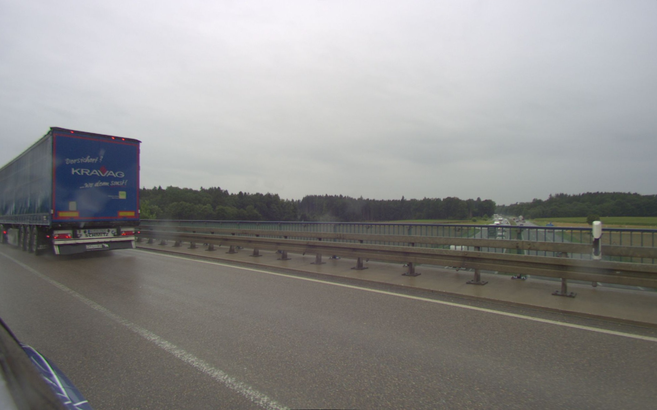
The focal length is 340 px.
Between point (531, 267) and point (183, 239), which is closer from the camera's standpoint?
point (531, 267)

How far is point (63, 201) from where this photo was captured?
9.40 m

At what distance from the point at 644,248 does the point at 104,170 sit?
1260cm

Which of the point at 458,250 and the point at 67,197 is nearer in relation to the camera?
the point at 458,250

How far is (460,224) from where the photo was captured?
736 cm

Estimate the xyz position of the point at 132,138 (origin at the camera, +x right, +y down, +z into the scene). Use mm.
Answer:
(-6196, -2071, 11113)

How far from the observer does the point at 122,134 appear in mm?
10680

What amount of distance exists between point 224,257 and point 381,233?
17.7 ft

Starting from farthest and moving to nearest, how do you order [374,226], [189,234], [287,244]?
[189,234]
[287,244]
[374,226]

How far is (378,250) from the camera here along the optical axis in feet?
24.7

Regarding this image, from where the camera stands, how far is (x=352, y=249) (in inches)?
308

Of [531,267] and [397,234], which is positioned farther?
[397,234]

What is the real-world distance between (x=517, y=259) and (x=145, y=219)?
34.9 feet

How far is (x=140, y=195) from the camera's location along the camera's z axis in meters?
11.2

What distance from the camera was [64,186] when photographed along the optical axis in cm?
965

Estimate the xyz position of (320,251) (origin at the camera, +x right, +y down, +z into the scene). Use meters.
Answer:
(-0.08, 1.16, 8.53)

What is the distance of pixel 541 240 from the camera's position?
18.5ft

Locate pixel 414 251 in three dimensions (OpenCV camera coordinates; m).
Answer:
(1.83, 0.94, 6.89)

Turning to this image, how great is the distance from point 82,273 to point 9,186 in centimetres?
1171

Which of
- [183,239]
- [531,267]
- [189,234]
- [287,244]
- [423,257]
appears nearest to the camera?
[531,267]

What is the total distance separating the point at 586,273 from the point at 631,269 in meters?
0.51

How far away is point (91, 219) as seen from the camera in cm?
1004

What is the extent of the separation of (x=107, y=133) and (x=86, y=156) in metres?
0.96
